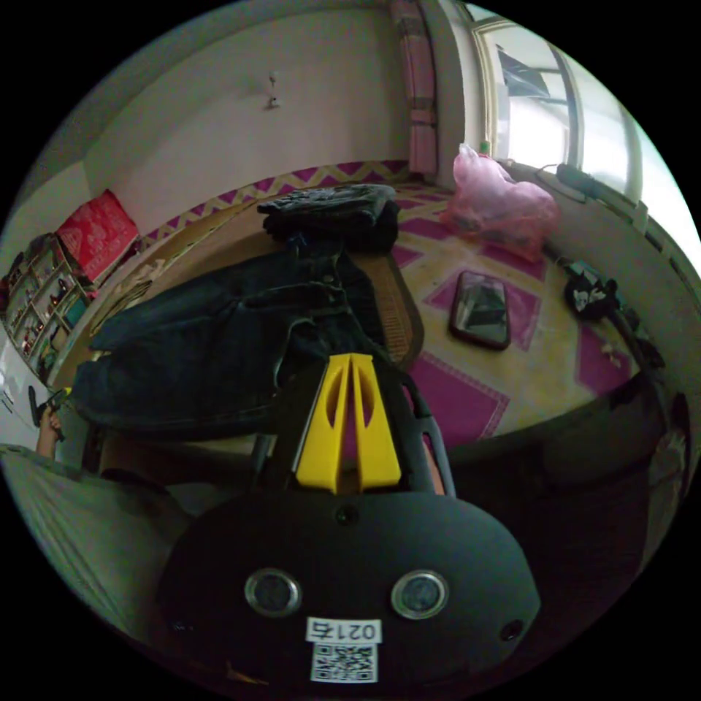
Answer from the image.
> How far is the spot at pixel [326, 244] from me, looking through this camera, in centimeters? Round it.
65 centimeters
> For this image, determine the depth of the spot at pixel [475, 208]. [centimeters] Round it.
68 centimeters
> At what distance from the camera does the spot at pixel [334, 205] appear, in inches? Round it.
24 inches
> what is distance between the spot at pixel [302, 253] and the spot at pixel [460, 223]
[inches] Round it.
28 inches
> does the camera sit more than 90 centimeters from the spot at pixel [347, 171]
Yes
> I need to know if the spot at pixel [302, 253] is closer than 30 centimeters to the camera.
No
